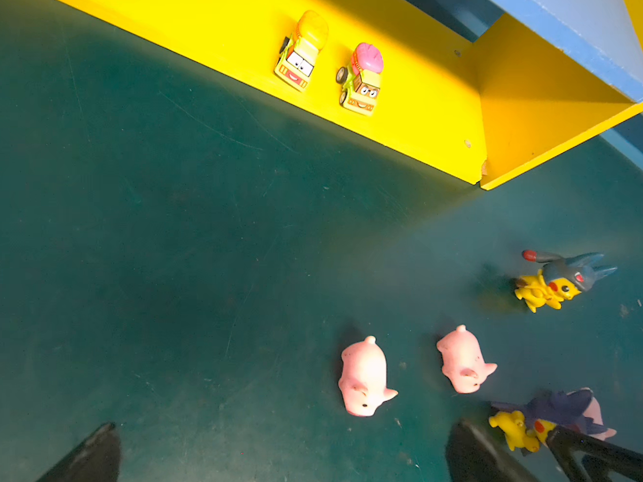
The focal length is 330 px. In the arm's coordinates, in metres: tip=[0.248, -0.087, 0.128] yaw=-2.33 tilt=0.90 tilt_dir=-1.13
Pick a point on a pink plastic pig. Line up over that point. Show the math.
Pink plastic pig: pixel (363, 380)
Going straight down, the gripper lands at: (204, 399)
Offset right in the image ≈ 0.098 m
Offset up in the image ≈ 0.009 m
Image right, in the arm's axes = (cos(yaw), sin(yaw)) = (cos(-2.33), sin(-2.33)) = (-0.688, -0.725)
Image up, in the arm's axes = (-sin(yaw), cos(yaw)) = (0.725, -0.688)
Move = offset right × image right + offset up × image up = 0.098 × (-0.688, -0.725) + 0.009 × (0.725, -0.688) = (-0.061, -0.077) m
Target = tip + move = (0.248, -0.087) + (-0.061, -0.077) = (0.187, -0.164) m
Distance to move = √((-0.061)² + (-0.077)²) = 0.098 m
Lined up already (within 0.02 m)? 0.098 ≥ 0.02, so no
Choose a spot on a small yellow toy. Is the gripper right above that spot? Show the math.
Small yellow toy: pixel (509, 421)
Going straight down, the gripper lands at: (204, 399)
Offset right in the image ≈ 0.239 m
Offset up in the image ≈ -0.022 m
Image right, in the arm's axes = (cos(yaw), sin(yaw)) = (cos(-2.33), sin(-2.33)) = (-0.688, -0.725)
Image up, in the arm's axes = (-sin(yaw), cos(yaw)) = (0.725, -0.688)
Move = offset right × image right + offset up × image up = 0.239 × (-0.688, -0.725) + (-0.022) × (0.725, -0.688) = (-0.180, -0.158) m
Target = tip + move = (0.248, -0.087) + (-0.180, -0.158) = (0.068, -0.245) m
Distance to move = √((-0.180)² + (-0.158)²) = 0.240 m
Lined up (within 0.02 m)? 0.240 ≥ 0.02, so no
